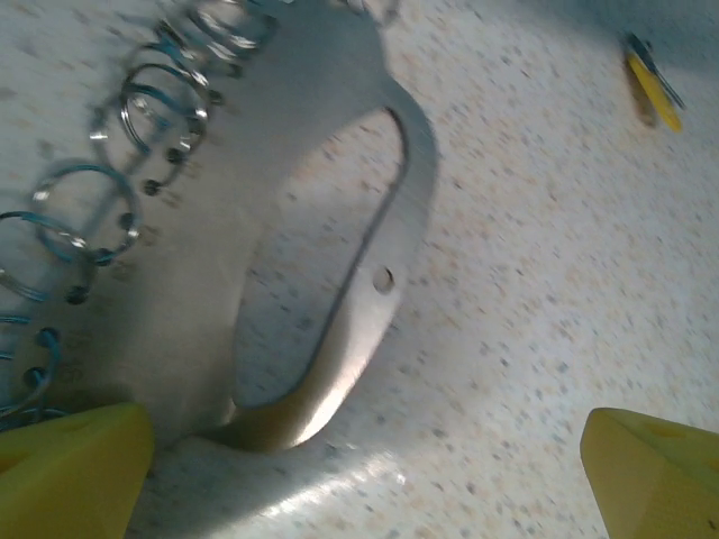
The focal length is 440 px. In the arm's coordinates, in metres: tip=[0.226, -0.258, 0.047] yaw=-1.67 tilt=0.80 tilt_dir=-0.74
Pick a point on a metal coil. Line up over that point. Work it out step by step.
Metal coil: pixel (210, 36)
Going straight down, the gripper lands at: (300, 405)
Error right in the image ≈ -0.030 m
Error up in the image ≈ 0.103 m
Image right, in the arm's axes = (cos(yaw), sin(yaw)) = (cos(-1.67), sin(-1.67)) = (-0.099, -0.995)
Image up, in the arm's axes = (-sin(yaw), cos(yaw)) = (0.995, -0.099)
Move = error right * image right + error up * image up = -0.030 * (-0.099, -0.995) + 0.103 * (0.995, -0.099) = (0.105, 0.020) m
Goal = tip + move = (0.226, -0.258) + (0.105, 0.020) = (0.331, -0.238) m
Length of the move = sqrt(0.105^2 + 0.020^2) = 0.107 m
Lined up already (within 0.02 m)? 0.107 >= 0.02, so no
